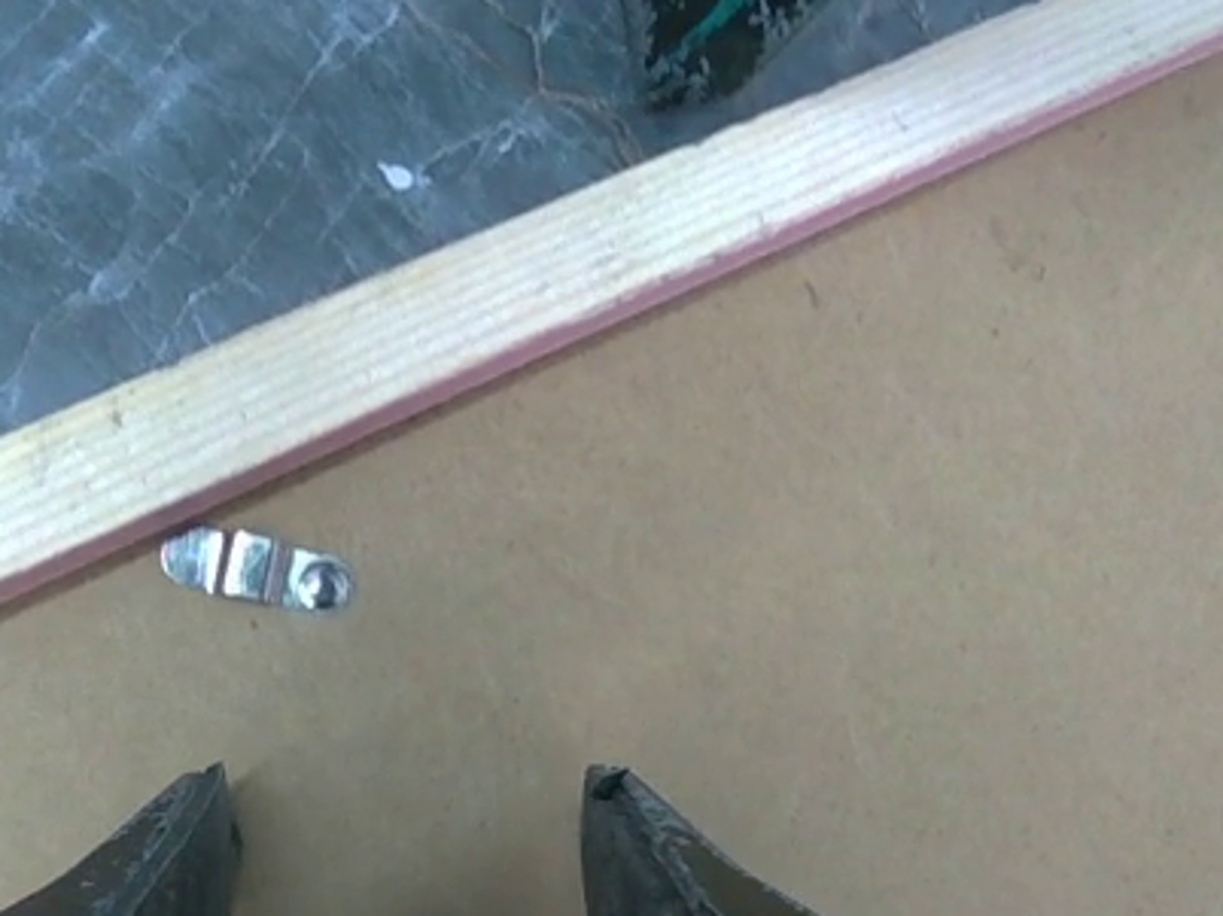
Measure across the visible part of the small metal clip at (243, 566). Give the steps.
Physical span ~ 2.4 cm
Endpoints: (159, 551), (350, 585)
Apparent span = sqrt((350 - 159)**2 + (585 - 551)**2) = 194 px
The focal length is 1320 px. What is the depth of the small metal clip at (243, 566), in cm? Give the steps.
Depth = focal length * physical span / apparent span = 1320 * 2.4 / 194 = 16.3 cm
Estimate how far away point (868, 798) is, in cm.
17.1
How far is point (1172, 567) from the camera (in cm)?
18.5
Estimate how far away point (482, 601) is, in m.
0.166
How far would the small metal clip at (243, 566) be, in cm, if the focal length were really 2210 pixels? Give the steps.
Depth = focal length * physical span / apparent span = 2210 * 2.4 / 194 = 27.3 cm
